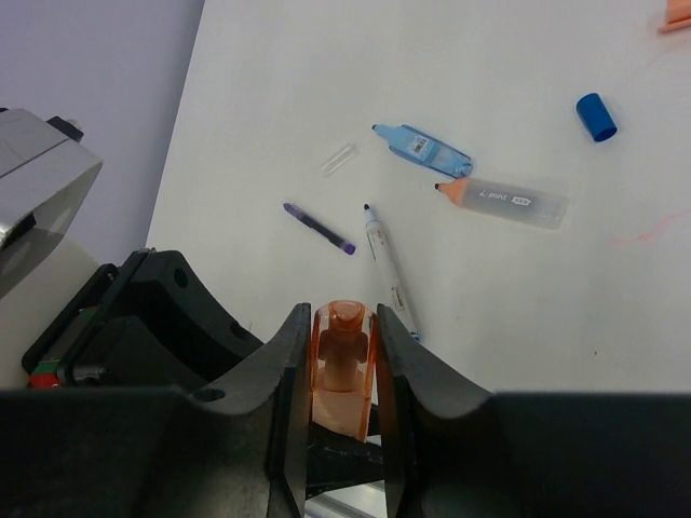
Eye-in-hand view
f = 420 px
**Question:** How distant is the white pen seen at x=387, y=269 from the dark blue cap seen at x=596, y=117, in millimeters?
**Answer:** About 185 millimeters

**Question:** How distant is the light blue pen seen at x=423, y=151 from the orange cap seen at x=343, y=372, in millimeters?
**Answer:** About 258 millimeters

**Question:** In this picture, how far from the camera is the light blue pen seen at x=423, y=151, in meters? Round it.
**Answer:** About 0.36 meters

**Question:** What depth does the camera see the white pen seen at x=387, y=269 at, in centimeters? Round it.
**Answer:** About 36 centimeters

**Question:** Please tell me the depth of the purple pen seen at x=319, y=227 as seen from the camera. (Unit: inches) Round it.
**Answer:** About 17 inches

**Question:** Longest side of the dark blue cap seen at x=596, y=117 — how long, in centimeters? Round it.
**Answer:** About 3 centimeters

